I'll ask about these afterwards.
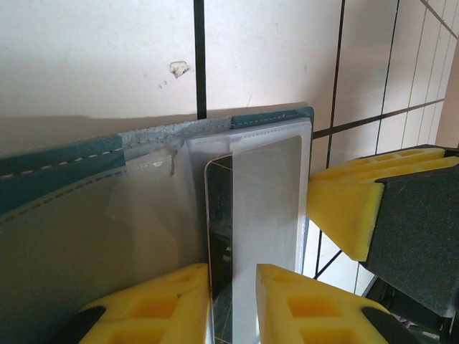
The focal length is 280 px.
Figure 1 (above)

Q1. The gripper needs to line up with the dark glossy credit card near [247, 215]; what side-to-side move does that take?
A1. Right 0.5 centimetres

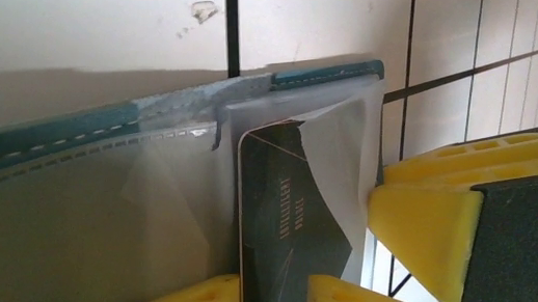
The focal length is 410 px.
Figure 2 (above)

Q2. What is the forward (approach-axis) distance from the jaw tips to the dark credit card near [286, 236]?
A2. 1.0 centimetres

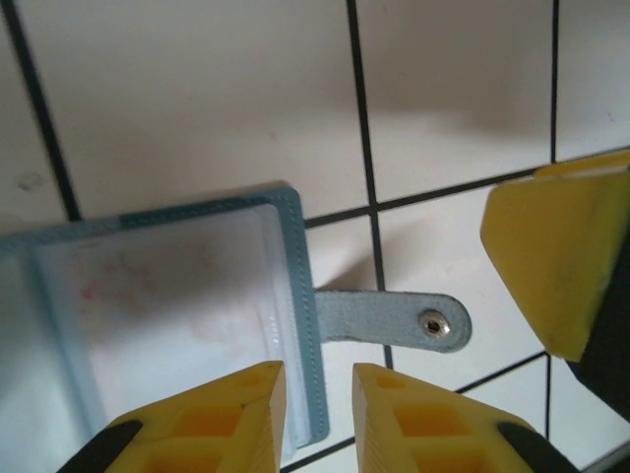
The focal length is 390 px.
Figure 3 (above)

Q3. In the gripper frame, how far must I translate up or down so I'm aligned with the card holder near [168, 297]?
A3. Up 0.3 centimetres

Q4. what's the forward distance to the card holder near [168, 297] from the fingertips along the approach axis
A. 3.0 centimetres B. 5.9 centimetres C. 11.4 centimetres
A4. A

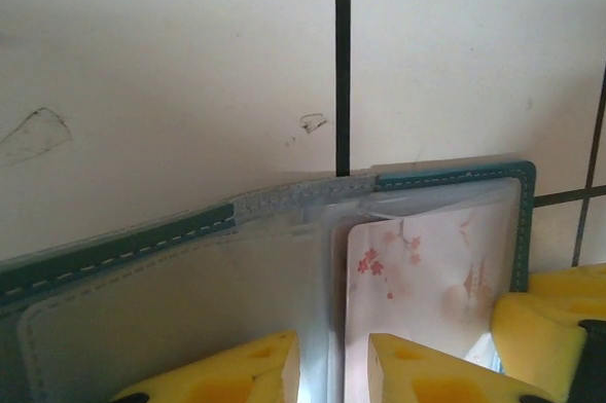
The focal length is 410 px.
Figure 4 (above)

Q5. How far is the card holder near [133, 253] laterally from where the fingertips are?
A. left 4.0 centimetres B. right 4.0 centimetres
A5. A

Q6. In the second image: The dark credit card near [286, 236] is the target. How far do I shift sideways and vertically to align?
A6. Right 0.3 centimetres / up 0.8 centimetres

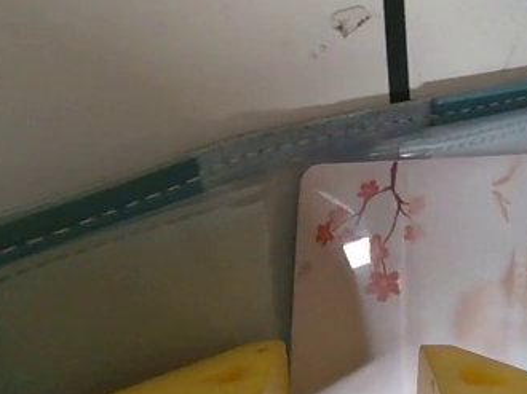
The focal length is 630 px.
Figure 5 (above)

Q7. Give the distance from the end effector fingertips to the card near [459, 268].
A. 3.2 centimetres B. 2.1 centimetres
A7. A

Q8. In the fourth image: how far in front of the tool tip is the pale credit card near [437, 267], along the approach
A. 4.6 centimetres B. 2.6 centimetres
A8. B

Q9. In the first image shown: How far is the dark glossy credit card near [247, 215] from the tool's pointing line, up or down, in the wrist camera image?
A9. Up 1.5 centimetres

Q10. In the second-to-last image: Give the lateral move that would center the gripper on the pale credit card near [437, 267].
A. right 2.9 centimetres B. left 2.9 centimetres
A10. A

